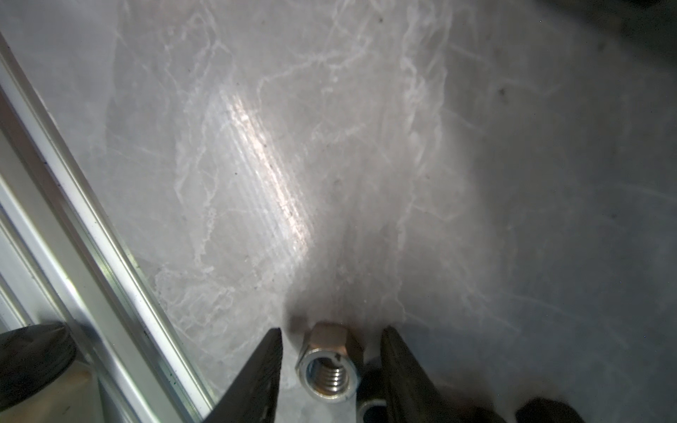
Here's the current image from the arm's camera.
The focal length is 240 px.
Q: What offset, measured in the gripper's frame, separates the fingertips from the silver nut seen at <330, 357>?
A: The silver nut seen at <330, 357> is 0.001 m to the right, 0.000 m down and 0.006 m back.
